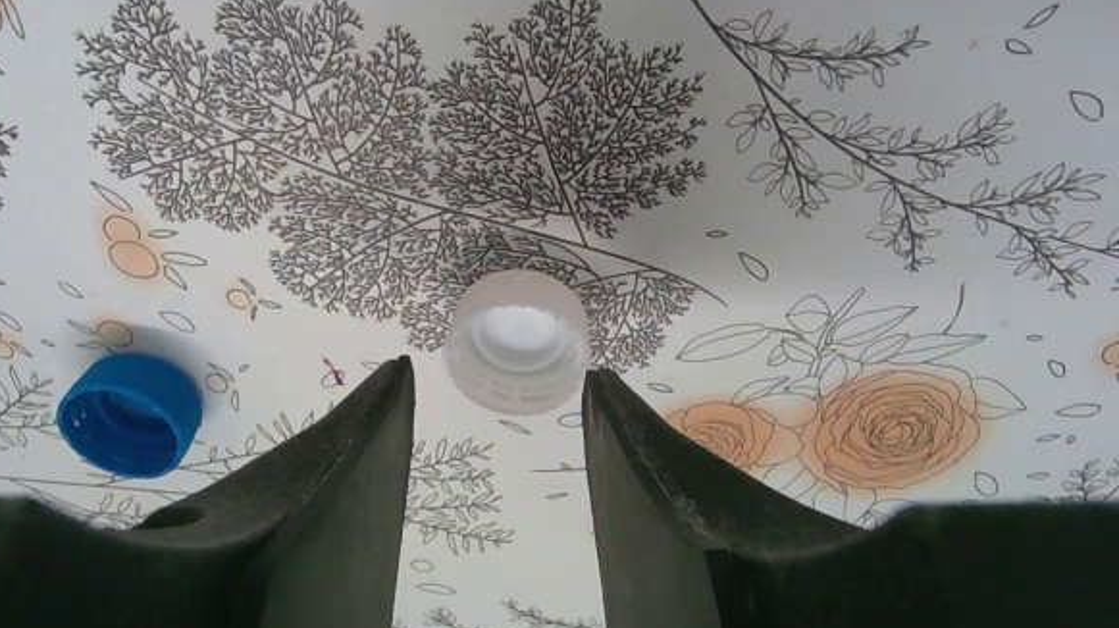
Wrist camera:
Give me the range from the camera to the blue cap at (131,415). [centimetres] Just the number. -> 19.3
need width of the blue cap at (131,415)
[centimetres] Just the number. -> 2.9
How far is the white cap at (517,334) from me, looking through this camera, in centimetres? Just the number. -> 15.7
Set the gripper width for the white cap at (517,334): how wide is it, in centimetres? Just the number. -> 3.0
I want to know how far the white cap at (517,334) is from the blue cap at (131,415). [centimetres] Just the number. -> 10.7
